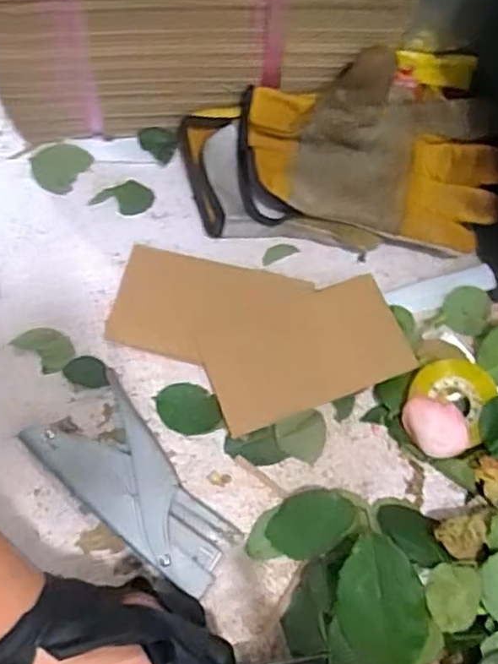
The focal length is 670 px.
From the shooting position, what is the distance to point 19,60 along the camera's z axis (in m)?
0.470

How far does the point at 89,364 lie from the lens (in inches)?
18.83

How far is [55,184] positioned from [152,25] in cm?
15.5

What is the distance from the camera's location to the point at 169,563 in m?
0.410

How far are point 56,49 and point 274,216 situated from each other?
191mm

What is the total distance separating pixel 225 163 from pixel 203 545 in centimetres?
27.4

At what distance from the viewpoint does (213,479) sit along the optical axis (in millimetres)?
452

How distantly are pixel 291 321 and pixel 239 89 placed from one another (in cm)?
17.8

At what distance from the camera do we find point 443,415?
0.442 metres

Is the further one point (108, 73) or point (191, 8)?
point (108, 73)

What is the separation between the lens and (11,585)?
33.1 cm

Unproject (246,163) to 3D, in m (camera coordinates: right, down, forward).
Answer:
(-0.002, -0.125, 0.496)

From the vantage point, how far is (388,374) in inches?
18.62

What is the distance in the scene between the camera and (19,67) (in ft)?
1.561

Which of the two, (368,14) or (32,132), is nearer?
(368,14)

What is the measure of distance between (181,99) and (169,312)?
0.164 m

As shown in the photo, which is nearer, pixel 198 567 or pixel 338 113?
pixel 198 567

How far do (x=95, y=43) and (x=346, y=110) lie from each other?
0.179 meters

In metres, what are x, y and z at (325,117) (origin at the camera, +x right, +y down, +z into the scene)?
(0.054, -0.152, 0.475)

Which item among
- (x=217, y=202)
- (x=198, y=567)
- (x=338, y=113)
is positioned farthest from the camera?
(x=217, y=202)

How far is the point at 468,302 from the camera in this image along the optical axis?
0.496 metres

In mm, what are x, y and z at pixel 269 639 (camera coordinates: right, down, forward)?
(13, 186, 415)

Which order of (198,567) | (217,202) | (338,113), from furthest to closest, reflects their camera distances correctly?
1. (217,202)
2. (338,113)
3. (198,567)
